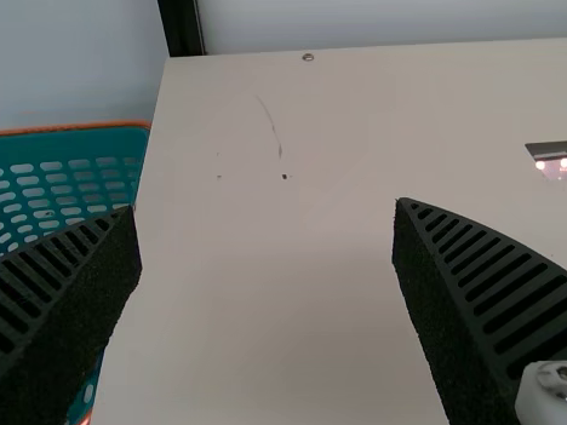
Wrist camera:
(1) Is the camera more than 0.37 meters away from the spot at pixel (256, 119)?
Solution: yep
(2) Where along the depth axis is the spot at pixel (459, 333), counting from the camera? Roughly is fine.
Solution: approximately 0.09 meters
(3) how far between the spot at pixel (49, 201) and the spot at pixel (459, 333)
Roughly is fine.
Solution: approximately 0.62 meters
